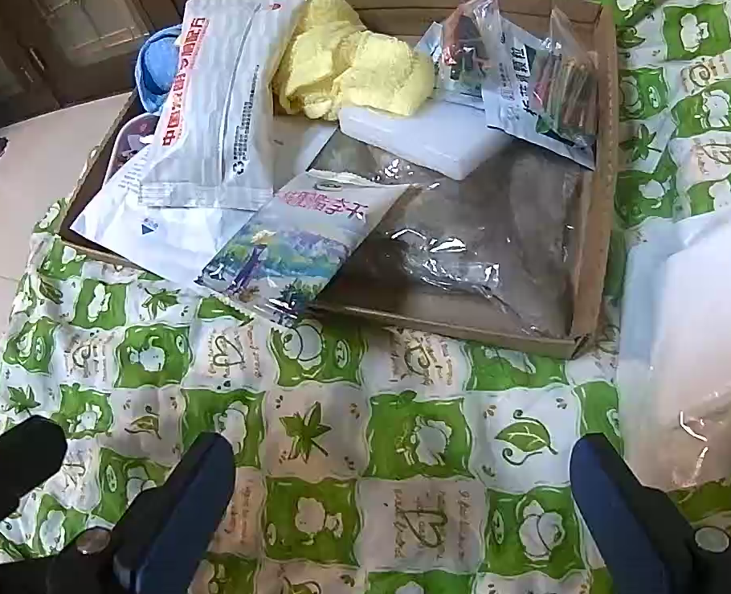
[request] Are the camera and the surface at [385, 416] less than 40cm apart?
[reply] yes
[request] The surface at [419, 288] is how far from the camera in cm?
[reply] 22cm
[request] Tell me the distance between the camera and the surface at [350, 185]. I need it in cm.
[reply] 22cm
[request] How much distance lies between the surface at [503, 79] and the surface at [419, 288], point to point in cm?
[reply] 11cm
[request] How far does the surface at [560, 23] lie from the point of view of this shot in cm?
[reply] 21cm
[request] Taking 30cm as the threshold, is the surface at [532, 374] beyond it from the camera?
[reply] no
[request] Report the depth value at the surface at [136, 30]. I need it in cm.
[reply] 127cm
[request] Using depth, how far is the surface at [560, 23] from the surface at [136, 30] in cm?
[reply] 150cm
